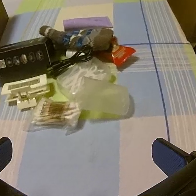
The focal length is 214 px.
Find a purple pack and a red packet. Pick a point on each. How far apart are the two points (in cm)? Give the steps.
Purple pack: at (87, 23), depth ≈ 47.0 cm
Red packet: at (121, 54), depth ≈ 38.9 cm
Difference across the image ≈ 10.5 cm
Depth difference = 47.0 - 38.9 = 8.1 cm
Straight-line distance = sqrt(difference across the image^2 + depth difference^2) = sqrt(10.5^2 + 8.1^2) = 13.3 cm
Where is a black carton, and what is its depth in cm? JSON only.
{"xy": [19, 59], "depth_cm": 37.6}
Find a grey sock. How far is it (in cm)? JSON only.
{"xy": [80, 38], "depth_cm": 39.1}
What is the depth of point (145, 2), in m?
0.53
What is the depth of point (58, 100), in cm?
37.0
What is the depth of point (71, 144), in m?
0.31
